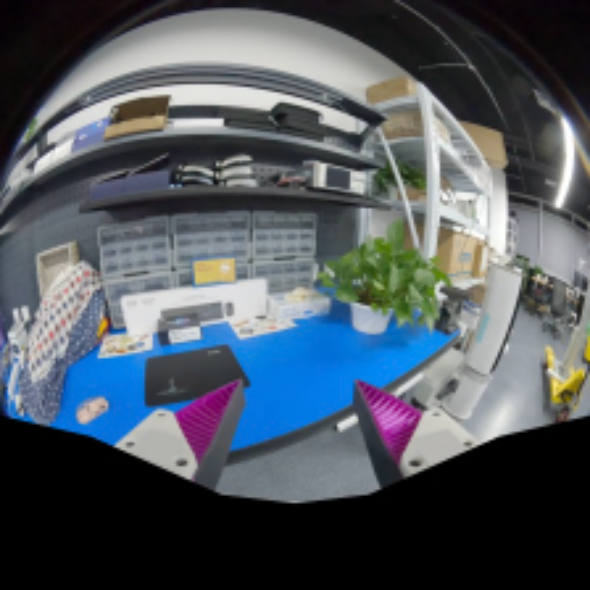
- Where in the image can you see a potted green plant? Return JSON.
- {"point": [396, 277]}
- Looking at this photo, what's the depth of the surface at x=359, y=285, in cm? Roughly is fine. Return JSON.
- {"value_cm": 76}
- Give a pixel on the dark square mouse mat, and its distance along the optical axis in cm. Return JSON.
- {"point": [190, 375], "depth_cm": 52}
- Find the blue table. Give the pixel, then the depth in cm. Return JSON.
- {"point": [304, 364], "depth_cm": 60}
